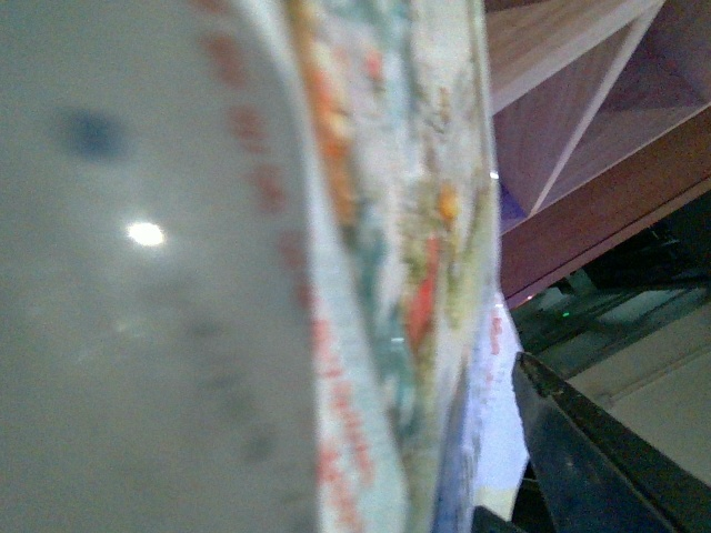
What is the depth value of the spot at pixel <100, 73>?
69 mm
the depth at the spot at pixel <101, 163>?
68 mm
Please tell me the depth of the spot at pixel <50, 253> as seen from the camera.
64 mm
Compute the depth of the spot at pixel <107, 74> in camera coordinates.
70 mm
Distance between the spot at pixel <101, 163> and the spot at pixel <100, 73> please
14 mm
I'd like to know the distance between the spot at pixel <50, 253> and the spot at pixel <48, 228>.
4 mm
